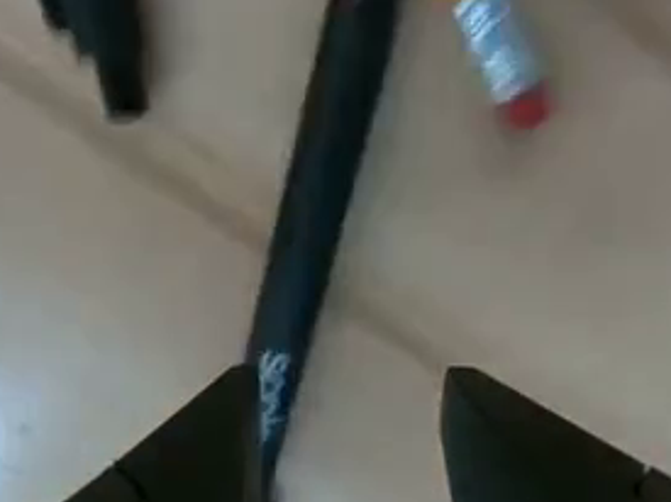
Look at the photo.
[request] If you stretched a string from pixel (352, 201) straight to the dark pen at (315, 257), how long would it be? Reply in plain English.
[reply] Going straight from pixel (352, 201) to the dark pen at (315, 257) covers 1.0 cm.
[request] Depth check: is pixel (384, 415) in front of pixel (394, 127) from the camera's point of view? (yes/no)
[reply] no
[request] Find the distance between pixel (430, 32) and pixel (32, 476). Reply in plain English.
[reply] Pixel (430, 32) and pixel (32, 476) sit about 11.1 cm from each other.
